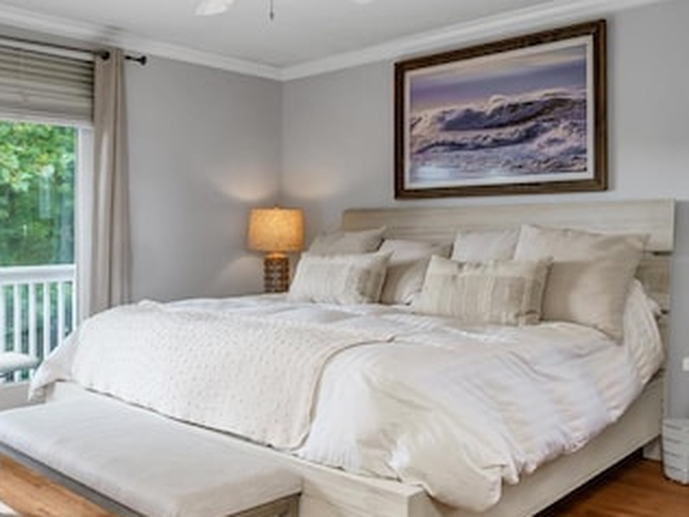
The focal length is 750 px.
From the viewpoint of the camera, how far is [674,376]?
3838mm

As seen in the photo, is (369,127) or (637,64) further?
(369,127)

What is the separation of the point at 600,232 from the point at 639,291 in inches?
19.9

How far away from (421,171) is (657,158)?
54.7 inches

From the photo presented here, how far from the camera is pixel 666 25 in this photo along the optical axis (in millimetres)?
3857

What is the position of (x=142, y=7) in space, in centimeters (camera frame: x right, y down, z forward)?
(-110, -136, 403)

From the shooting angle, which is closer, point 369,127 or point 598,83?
point 598,83

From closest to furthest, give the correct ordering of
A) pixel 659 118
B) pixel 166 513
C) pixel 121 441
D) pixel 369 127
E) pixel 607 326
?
pixel 166 513 < pixel 121 441 < pixel 607 326 < pixel 659 118 < pixel 369 127

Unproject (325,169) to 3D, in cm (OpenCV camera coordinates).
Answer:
(-14, -63, 534)

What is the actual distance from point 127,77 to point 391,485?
336cm

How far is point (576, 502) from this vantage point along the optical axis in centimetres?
318

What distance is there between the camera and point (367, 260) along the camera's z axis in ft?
13.3

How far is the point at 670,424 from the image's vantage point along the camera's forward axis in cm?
351

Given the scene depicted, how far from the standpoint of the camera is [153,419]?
107 inches

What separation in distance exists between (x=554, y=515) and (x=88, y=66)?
11.3 feet

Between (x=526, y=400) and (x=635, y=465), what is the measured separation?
1.51m

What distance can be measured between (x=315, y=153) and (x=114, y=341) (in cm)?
255

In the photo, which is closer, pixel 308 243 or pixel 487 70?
pixel 487 70

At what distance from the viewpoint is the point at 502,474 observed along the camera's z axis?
2.19 metres

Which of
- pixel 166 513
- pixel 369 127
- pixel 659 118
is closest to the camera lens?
pixel 166 513

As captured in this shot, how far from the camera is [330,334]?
2.65m

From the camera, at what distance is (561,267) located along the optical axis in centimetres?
347

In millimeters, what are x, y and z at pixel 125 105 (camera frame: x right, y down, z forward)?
(-1346, -934, 4519)
